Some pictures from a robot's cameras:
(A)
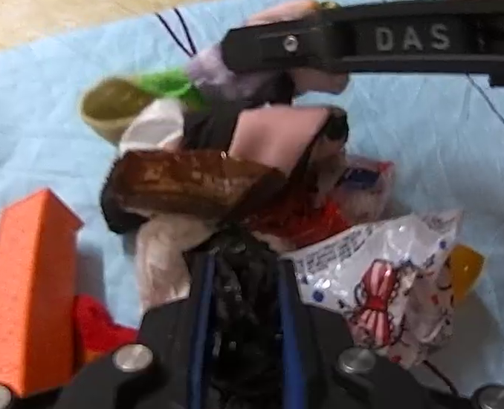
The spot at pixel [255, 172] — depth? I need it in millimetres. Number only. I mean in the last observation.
147
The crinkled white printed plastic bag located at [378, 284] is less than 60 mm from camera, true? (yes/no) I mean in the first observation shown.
no
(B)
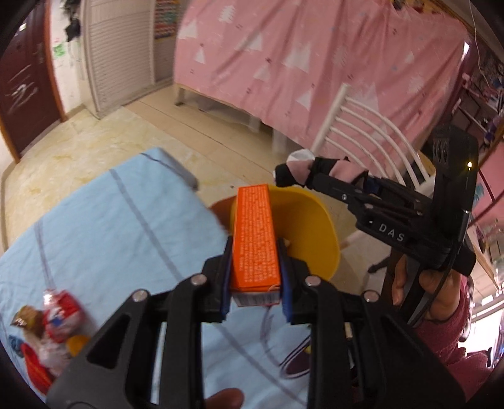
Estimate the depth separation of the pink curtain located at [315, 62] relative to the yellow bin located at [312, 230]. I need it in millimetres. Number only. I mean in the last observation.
479
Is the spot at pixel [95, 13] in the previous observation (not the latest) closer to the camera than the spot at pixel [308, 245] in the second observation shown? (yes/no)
no
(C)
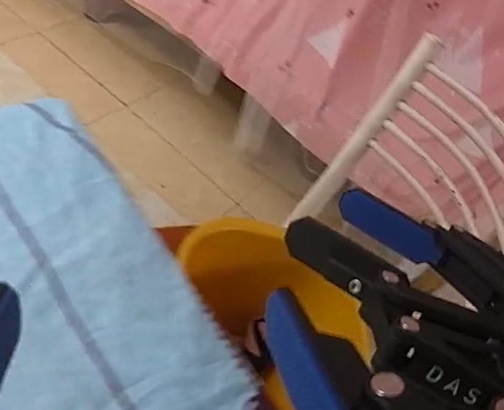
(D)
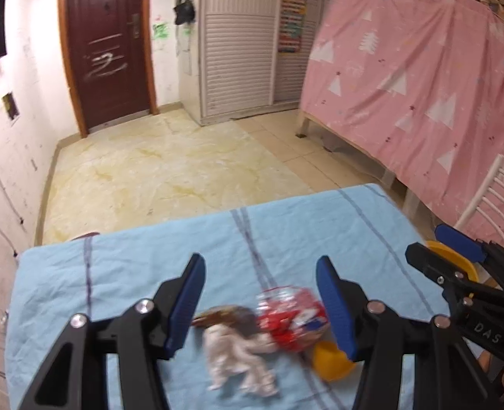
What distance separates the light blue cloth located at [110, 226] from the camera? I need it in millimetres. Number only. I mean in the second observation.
185
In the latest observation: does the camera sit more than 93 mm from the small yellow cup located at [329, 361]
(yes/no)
yes
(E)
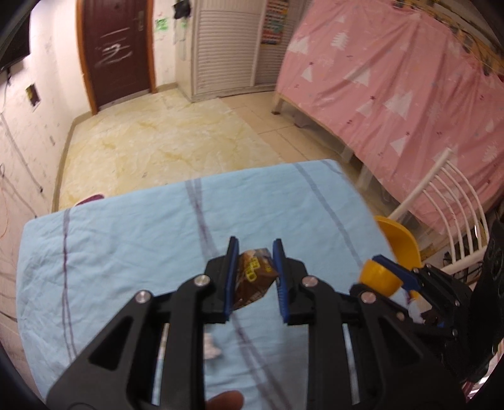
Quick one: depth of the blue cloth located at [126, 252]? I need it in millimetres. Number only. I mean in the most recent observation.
176
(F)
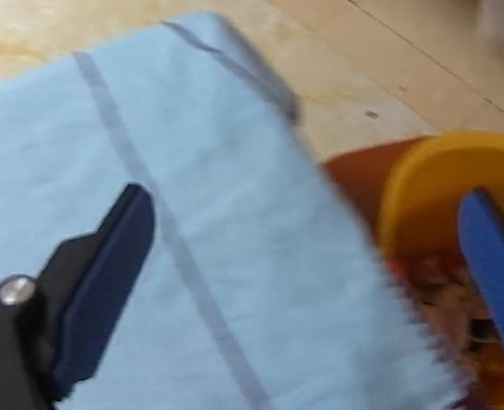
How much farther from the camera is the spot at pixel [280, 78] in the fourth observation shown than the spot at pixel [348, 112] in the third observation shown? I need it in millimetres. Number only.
867
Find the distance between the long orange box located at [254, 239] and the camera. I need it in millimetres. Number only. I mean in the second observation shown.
105
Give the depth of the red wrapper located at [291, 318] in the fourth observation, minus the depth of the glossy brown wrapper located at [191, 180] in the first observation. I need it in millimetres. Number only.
39
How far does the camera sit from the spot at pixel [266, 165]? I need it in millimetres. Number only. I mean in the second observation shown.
1373
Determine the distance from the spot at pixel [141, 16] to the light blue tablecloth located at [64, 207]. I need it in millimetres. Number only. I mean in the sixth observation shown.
1242
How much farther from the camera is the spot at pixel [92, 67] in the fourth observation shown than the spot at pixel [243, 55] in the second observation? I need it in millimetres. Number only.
541
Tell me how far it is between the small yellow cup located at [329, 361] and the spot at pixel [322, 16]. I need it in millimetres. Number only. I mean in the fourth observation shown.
2796
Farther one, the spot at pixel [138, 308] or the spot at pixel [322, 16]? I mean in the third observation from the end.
spot at pixel [322, 16]
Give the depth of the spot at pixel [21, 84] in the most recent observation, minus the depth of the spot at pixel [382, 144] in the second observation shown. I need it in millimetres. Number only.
-721
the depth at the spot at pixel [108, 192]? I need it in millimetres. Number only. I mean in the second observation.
207
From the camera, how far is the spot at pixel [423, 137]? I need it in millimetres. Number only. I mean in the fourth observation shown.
1081
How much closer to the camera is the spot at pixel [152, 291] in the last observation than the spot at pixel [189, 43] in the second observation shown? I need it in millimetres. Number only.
934
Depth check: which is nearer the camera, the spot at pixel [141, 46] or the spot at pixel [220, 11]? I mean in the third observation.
spot at pixel [220, 11]
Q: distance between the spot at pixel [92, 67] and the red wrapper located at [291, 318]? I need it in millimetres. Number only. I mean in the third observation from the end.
2544
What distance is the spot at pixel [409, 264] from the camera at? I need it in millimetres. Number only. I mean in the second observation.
136
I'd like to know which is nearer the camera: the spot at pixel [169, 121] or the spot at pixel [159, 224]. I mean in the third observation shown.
spot at pixel [159, 224]
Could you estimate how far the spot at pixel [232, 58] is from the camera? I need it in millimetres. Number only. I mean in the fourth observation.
1768
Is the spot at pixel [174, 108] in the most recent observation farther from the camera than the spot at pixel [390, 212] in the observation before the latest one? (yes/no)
no
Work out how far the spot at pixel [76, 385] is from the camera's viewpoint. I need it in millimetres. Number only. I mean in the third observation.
200
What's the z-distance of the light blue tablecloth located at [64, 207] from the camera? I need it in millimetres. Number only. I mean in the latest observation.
216
